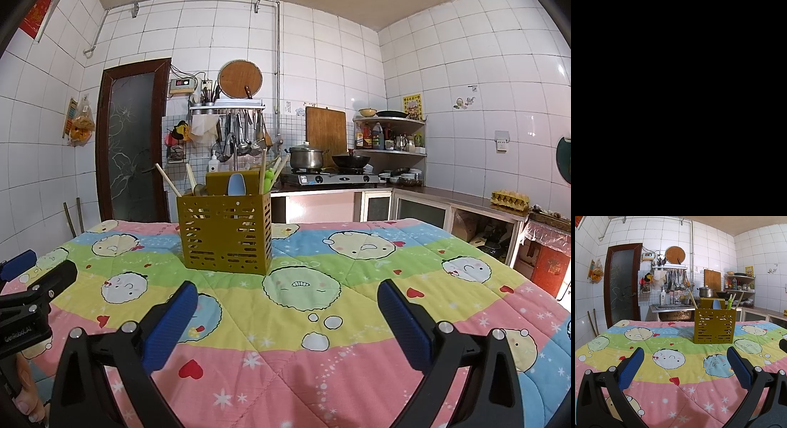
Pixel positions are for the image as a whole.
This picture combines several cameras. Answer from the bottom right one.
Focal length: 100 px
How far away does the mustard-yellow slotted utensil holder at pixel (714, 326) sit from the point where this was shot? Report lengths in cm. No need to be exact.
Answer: 34 centimeters.
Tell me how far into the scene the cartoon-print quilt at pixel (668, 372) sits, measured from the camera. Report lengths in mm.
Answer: It's roughly 217 millimeters from the lens.
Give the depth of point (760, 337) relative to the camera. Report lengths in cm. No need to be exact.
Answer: Maybe 35 centimeters.
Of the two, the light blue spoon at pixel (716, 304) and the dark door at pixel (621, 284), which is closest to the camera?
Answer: That's the light blue spoon.
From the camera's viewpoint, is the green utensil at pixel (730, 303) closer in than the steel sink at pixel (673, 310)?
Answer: yes
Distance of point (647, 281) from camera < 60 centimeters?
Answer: no
